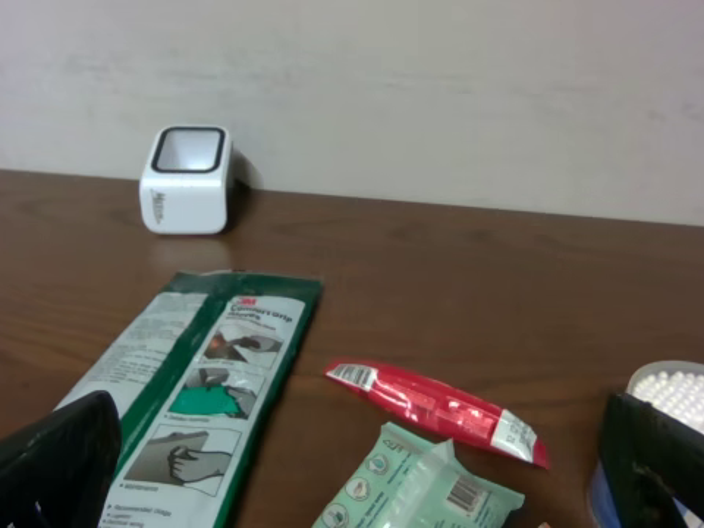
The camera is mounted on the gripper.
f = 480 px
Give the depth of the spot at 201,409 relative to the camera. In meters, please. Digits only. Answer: 0.286
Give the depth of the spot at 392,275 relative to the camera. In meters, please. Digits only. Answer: 0.464
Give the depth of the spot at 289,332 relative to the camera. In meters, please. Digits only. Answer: 0.362
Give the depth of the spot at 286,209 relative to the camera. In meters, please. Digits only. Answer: 0.579
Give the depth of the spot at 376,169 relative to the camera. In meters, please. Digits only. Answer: 0.598
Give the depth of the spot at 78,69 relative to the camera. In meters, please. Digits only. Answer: 0.579
